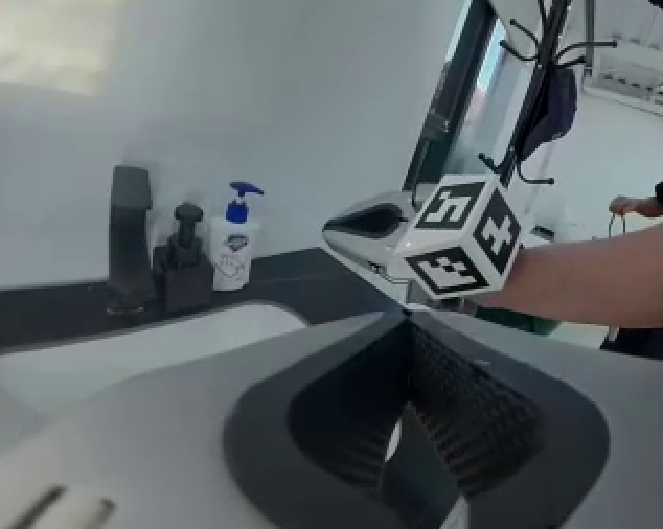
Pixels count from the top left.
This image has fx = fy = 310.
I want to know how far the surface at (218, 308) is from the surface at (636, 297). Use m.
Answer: roughly 0.505 meters
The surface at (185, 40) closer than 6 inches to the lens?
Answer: Nope
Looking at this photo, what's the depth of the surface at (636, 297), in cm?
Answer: Approximately 20.6 centimeters.
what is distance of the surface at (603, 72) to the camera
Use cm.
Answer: Close to 246.7 centimeters.
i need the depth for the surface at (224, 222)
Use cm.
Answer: Maybe 46.2 centimeters.
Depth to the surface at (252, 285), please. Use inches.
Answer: The depth is 21.8 inches.
